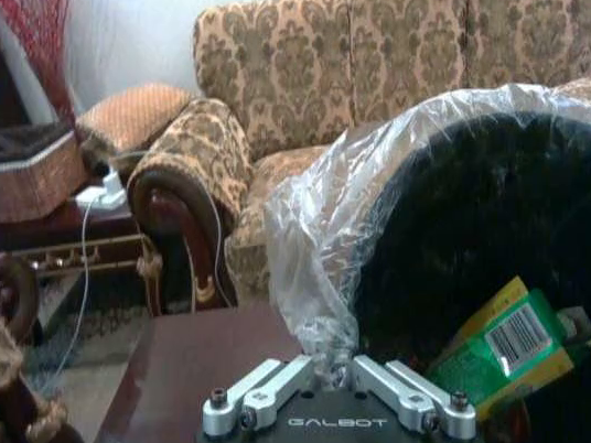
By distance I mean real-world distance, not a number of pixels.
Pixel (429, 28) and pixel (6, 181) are 1.88 m apart.
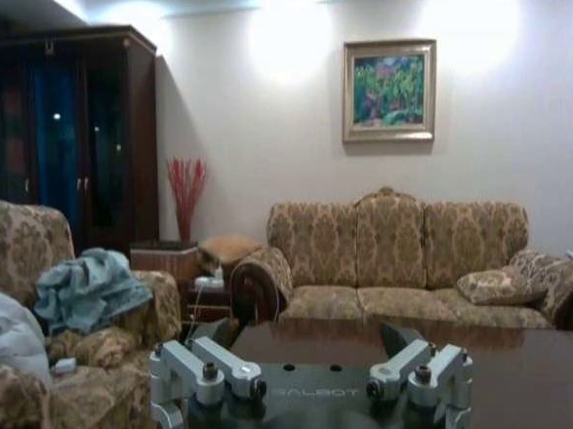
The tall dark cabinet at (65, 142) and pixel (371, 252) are 2.86 m apart.
